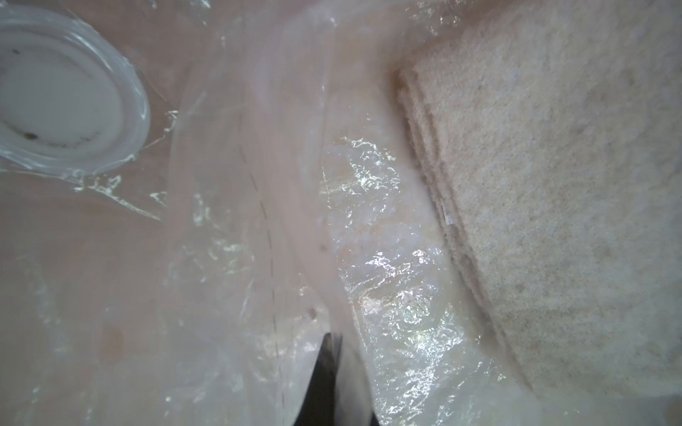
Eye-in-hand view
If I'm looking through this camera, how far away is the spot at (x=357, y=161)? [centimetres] 14.6 centimetres
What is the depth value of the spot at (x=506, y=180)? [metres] 0.128 metres
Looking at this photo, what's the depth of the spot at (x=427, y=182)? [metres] 0.149 metres
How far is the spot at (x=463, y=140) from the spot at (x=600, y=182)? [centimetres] 6.8 centimetres
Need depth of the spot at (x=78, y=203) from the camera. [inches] 5.3 inches
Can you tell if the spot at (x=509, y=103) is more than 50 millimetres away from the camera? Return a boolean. true
